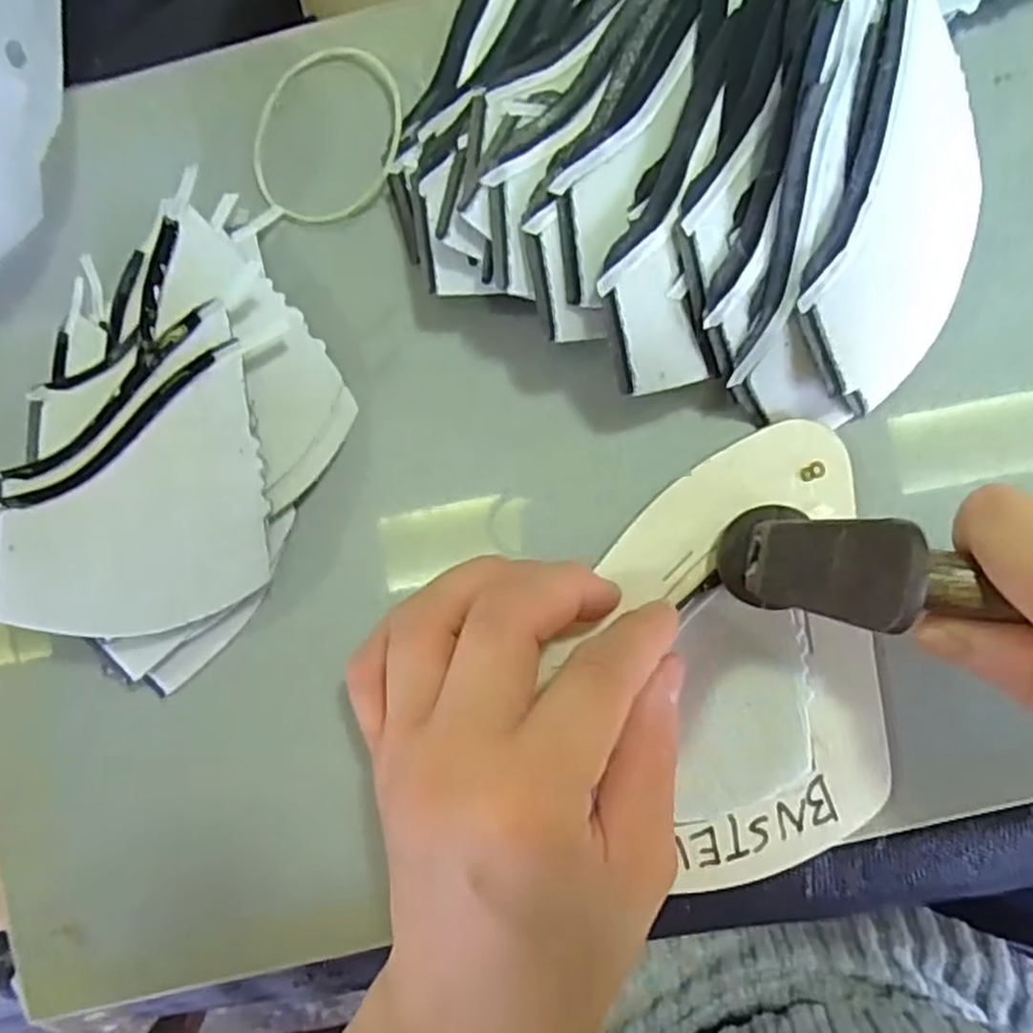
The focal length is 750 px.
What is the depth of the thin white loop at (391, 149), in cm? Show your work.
Opposite edges: (327, 48), (327, 224)
Real size ≈ 5.6 cm
Size in pixels = 224 − 48 = 176 px
Distance from the camera = focal length × real size ÷ size in pixels = 750 × 5.6 ÷ 176 = 23.9 cm
